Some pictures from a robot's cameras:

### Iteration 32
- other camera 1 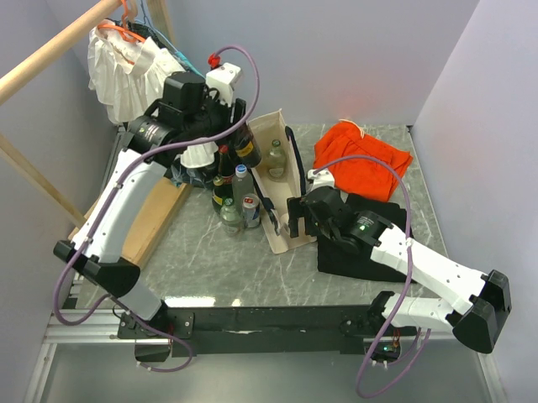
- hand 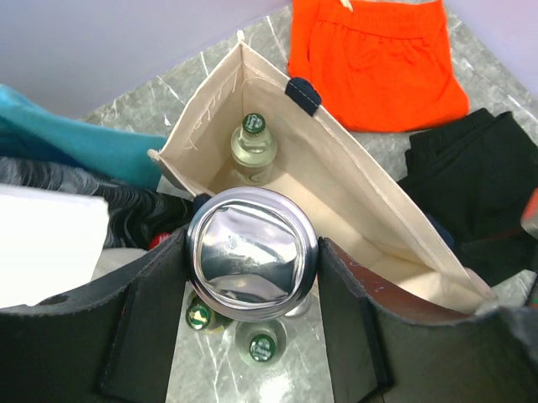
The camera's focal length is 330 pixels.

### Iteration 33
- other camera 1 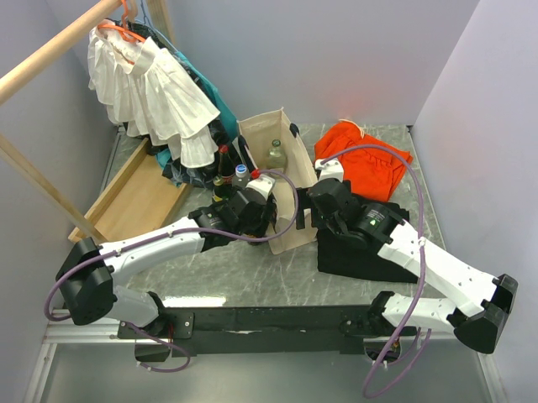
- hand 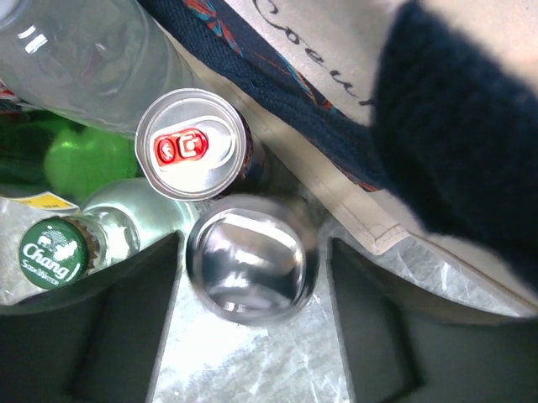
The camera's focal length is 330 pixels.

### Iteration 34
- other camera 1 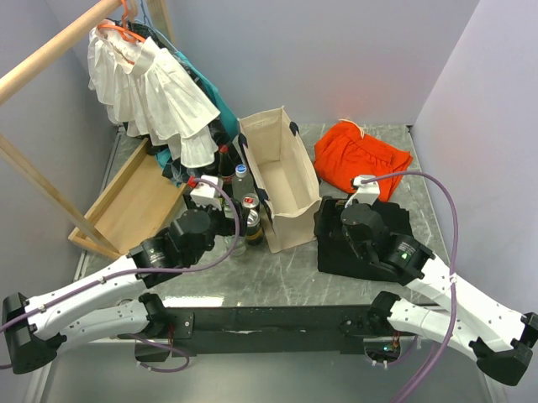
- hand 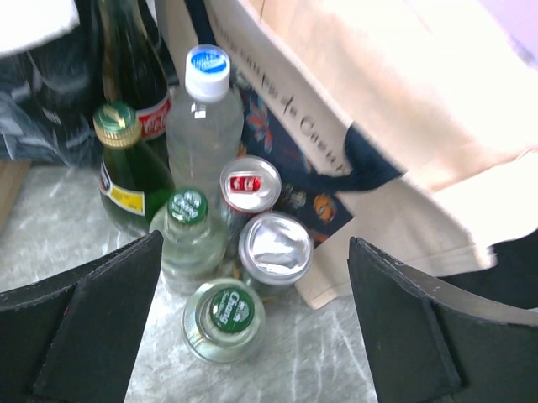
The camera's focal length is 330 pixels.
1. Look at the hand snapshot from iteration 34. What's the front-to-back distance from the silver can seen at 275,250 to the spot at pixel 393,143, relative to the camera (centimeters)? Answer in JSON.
{"answer_cm": 9.4}
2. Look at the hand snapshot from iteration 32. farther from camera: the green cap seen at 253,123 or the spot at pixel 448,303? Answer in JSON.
{"answer": "green cap seen at 253,123"}
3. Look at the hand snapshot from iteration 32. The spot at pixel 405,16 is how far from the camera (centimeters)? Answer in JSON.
{"answer_cm": 62.8}
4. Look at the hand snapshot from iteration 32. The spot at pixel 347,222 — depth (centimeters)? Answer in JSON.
{"answer_cm": 53.8}
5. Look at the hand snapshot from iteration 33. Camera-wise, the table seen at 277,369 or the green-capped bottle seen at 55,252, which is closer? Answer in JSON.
{"answer": "green-capped bottle"}
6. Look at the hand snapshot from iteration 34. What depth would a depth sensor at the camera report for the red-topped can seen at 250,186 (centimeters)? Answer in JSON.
{"answer_cm": 27.3}
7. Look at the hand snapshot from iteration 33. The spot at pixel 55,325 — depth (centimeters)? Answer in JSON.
{"answer_cm": 6.4}
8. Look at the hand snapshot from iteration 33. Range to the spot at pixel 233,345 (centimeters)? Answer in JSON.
{"answer_cm": 28.3}
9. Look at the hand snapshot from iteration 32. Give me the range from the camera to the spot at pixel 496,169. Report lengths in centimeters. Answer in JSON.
{"answer_cm": 54.2}
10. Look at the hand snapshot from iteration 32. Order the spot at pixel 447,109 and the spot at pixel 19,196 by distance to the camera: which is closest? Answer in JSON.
{"answer": "spot at pixel 19,196"}
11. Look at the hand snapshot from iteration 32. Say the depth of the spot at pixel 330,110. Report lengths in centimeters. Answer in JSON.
{"answer_cm": 55.9}
